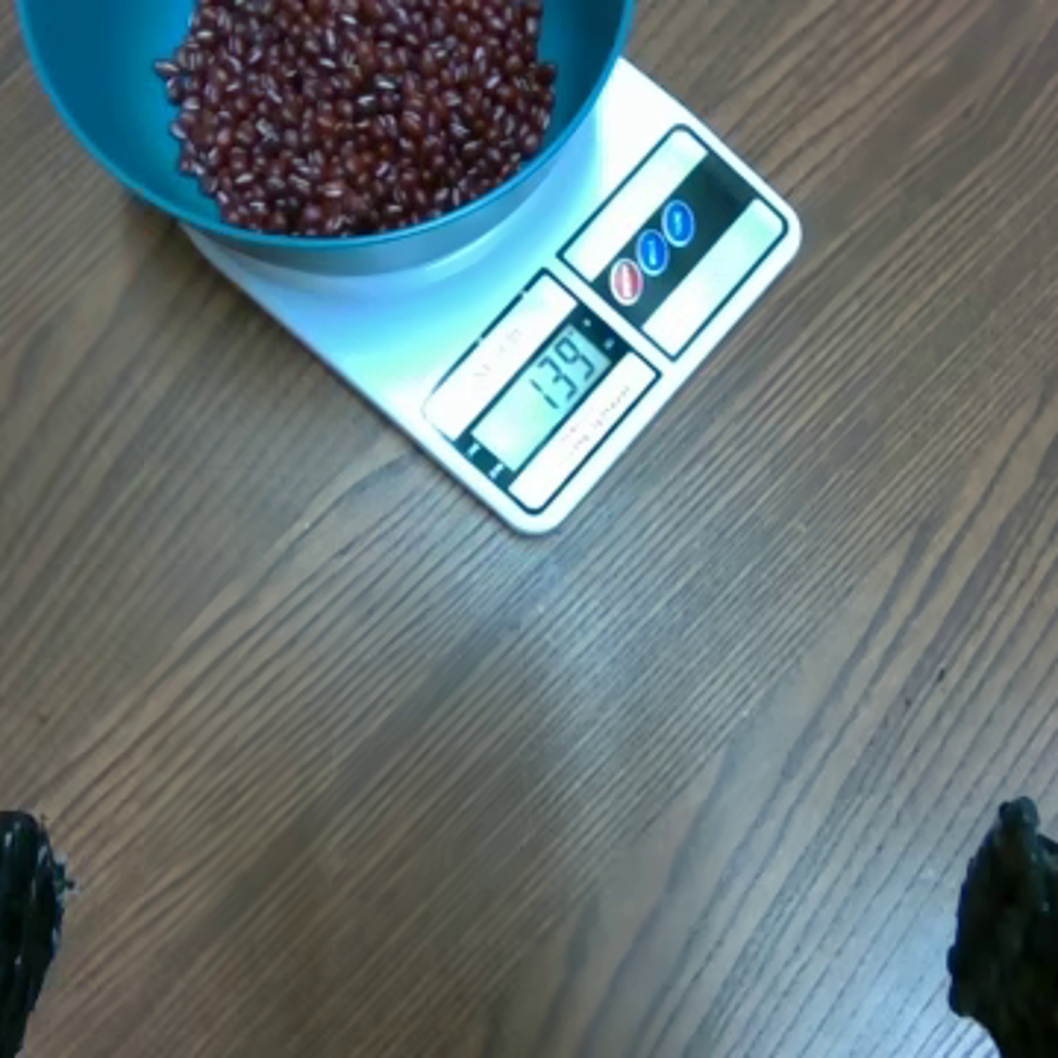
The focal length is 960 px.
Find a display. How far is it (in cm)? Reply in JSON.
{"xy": [556, 380], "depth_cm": 32.9}
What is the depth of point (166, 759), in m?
0.328
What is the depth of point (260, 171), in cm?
30.0
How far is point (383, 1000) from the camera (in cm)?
31.9
